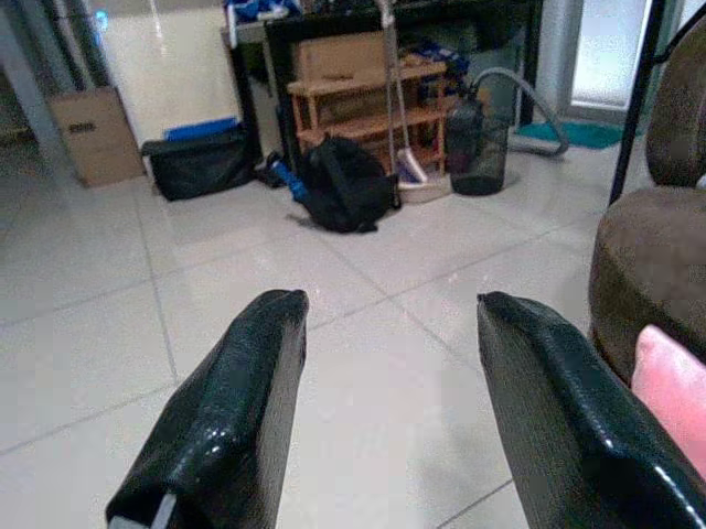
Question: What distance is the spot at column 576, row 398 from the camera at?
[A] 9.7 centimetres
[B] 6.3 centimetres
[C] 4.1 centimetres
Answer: B

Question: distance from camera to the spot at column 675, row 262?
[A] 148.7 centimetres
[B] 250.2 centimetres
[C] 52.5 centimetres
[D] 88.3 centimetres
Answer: C

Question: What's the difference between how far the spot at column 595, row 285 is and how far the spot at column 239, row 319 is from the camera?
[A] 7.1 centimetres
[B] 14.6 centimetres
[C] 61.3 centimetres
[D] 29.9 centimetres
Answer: C

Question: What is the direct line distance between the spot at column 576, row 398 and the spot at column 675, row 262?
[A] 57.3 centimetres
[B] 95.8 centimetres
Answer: A

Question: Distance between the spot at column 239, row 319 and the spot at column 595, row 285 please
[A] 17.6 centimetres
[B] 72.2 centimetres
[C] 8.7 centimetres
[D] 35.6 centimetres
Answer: B

